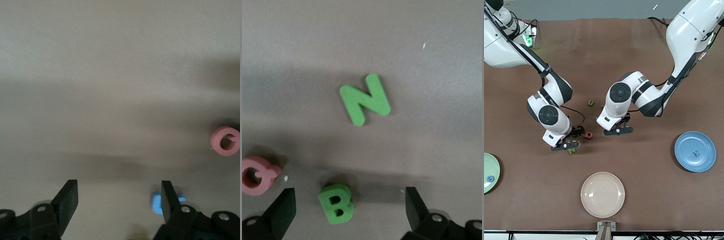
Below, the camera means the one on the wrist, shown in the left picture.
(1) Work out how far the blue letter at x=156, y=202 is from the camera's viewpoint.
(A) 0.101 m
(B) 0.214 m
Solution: B
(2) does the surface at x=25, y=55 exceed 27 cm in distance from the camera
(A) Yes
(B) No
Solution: B
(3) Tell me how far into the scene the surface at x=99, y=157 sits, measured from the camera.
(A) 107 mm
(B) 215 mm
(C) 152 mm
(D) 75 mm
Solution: B
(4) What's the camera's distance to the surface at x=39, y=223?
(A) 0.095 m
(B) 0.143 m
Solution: A
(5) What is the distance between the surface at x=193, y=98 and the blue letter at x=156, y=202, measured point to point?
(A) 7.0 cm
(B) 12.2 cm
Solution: B
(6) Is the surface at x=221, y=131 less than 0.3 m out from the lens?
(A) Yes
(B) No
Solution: A
